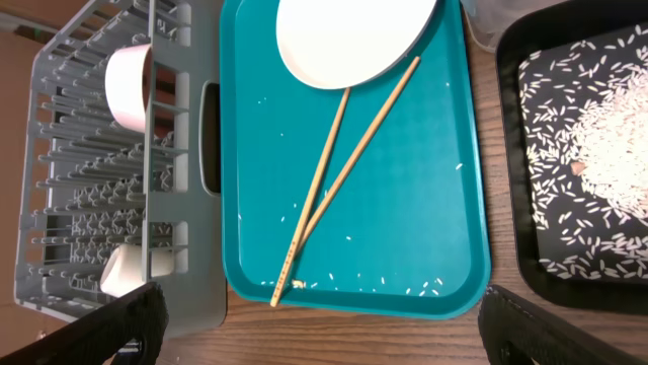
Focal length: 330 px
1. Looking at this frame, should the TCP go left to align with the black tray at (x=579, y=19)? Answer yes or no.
No.
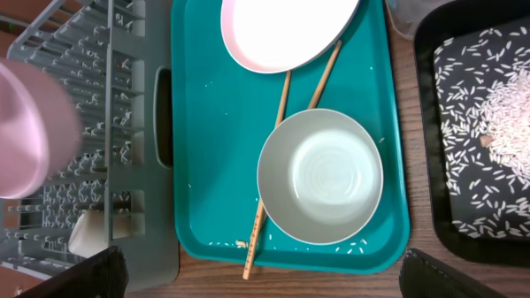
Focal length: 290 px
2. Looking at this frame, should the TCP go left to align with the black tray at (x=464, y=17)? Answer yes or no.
No.
